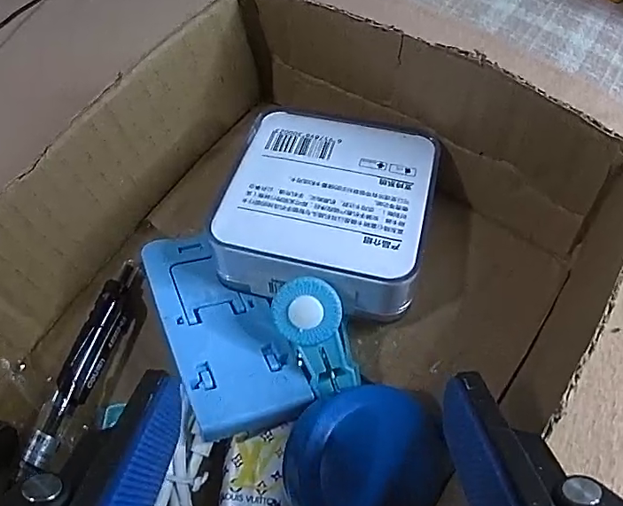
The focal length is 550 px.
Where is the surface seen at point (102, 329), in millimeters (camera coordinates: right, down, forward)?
(-76, 28, 189)

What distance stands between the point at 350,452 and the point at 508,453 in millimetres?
66

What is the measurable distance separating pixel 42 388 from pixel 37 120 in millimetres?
152

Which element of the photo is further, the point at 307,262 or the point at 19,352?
the point at 19,352

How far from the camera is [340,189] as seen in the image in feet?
0.580

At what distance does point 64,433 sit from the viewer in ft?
0.569

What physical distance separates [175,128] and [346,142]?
7.0 centimetres

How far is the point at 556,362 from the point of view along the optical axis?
13.4 centimetres

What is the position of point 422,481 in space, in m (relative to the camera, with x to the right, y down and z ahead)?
(0.032, 0.067, 0.147)

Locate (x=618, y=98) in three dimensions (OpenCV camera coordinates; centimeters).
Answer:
(15.1, -7.5, 23.2)

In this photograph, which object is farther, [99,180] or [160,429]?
[99,180]

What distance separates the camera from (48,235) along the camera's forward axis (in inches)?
7.20

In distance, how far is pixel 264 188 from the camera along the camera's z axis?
0.581 ft

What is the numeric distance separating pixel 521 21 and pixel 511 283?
0.161 m

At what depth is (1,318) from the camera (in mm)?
180

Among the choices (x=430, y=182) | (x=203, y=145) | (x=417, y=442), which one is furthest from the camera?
(x=203, y=145)

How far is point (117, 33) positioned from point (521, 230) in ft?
0.811

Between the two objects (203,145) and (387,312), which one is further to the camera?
(203,145)

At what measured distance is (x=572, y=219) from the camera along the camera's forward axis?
176 mm

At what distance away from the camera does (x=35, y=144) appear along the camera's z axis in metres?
0.255

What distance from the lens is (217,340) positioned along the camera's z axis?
16.9 cm

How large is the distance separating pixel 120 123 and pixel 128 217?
42 mm

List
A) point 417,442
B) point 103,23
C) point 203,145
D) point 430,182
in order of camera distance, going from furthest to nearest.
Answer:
point 103,23, point 203,145, point 430,182, point 417,442
